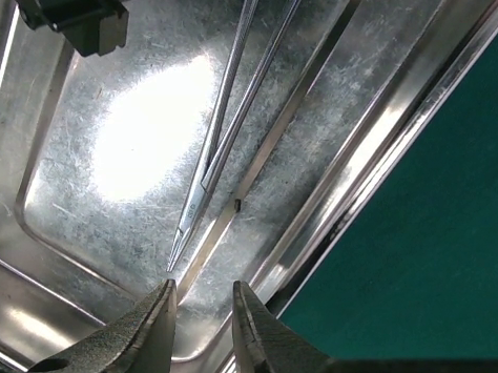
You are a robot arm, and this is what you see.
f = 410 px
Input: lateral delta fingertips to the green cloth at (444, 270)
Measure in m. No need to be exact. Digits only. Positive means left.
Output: -0.10
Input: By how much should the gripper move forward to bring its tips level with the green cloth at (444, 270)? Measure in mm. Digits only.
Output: 17
